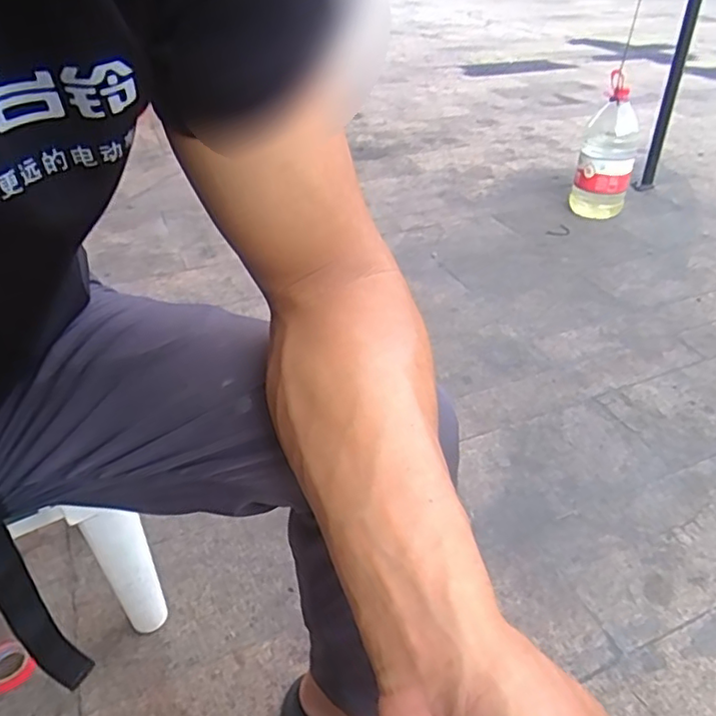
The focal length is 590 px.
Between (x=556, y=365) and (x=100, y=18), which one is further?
(x=556, y=365)

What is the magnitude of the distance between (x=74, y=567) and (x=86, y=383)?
49.1cm

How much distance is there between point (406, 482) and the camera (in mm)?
256

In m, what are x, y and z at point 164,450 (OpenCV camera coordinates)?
(-0.129, 0.062, 0.400)

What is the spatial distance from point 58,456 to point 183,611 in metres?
0.40

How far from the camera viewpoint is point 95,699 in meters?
0.66

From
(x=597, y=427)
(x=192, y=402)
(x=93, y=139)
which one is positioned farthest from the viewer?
(x=597, y=427)

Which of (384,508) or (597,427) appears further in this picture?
(597,427)

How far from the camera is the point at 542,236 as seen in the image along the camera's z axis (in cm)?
157.7

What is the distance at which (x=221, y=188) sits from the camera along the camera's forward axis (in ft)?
0.92

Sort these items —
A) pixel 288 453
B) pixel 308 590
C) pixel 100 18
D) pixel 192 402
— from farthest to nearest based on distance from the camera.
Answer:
1. pixel 308 590
2. pixel 192 402
3. pixel 288 453
4. pixel 100 18

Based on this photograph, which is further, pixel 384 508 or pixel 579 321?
pixel 579 321

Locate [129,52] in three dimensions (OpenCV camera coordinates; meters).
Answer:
(-0.080, -0.107, 0.217)

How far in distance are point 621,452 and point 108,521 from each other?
78.4cm

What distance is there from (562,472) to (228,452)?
697mm

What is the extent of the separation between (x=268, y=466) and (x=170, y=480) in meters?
0.08

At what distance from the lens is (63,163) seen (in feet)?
0.78

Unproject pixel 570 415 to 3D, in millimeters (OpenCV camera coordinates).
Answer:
(380, 102, 1043)

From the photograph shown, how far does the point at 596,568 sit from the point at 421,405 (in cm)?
63.8

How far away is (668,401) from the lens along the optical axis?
1081 mm

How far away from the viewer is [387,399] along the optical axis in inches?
11.14

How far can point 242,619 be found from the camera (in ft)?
2.42

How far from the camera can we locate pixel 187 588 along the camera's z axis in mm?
770
